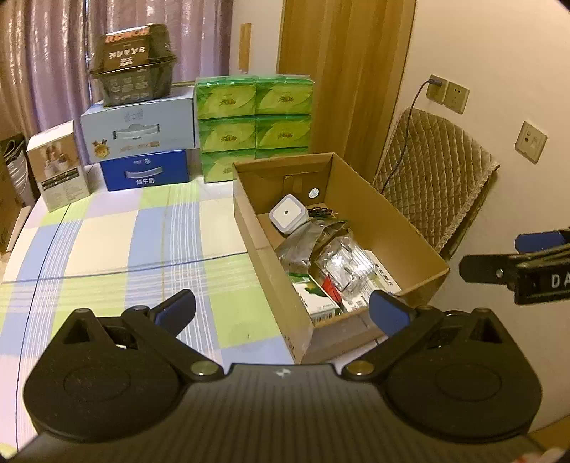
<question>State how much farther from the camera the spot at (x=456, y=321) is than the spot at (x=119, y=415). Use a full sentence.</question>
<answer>The distance from the camera to the spot at (x=456, y=321) exceeds that to the spot at (x=119, y=415) by 0.042 meters.</answer>
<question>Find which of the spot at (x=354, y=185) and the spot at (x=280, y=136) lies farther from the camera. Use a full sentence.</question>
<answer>Out of the spot at (x=354, y=185) and the spot at (x=280, y=136), the one further from the camera is the spot at (x=280, y=136).</answer>
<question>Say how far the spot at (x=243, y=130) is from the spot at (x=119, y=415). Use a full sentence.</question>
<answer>Between the spot at (x=243, y=130) and the spot at (x=119, y=415), the distance is 0.593 meters.</answer>
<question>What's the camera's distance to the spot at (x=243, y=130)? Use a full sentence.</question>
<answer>The z-distance from the camera to the spot at (x=243, y=130) is 0.568 meters.</answer>
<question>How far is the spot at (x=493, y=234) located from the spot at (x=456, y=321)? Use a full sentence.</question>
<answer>Measured point to point, the spot at (x=493, y=234) and the spot at (x=456, y=321) are 0.795 meters apart.</answer>
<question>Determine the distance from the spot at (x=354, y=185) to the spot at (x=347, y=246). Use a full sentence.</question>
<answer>Between the spot at (x=354, y=185) and the spot at (x=347, y=246), the distance is 0.140 meters.</answer>
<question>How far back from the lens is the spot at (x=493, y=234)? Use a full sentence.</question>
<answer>The distance between the lens and the spot at (x=493, y=234) is 0.624 meters.</answer>
